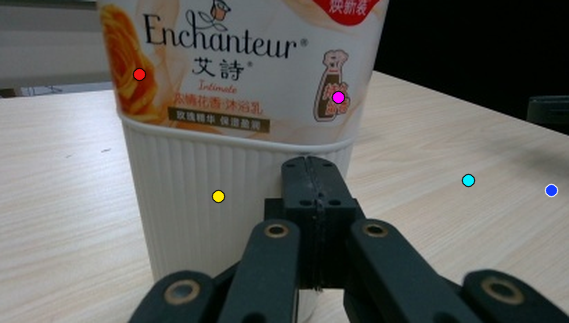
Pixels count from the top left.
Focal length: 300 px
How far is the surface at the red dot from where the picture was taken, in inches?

4.0in

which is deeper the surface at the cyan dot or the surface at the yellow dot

the surface at the cyan dot

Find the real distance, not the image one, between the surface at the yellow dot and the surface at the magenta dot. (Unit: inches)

2.1in

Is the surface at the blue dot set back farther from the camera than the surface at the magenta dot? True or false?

true

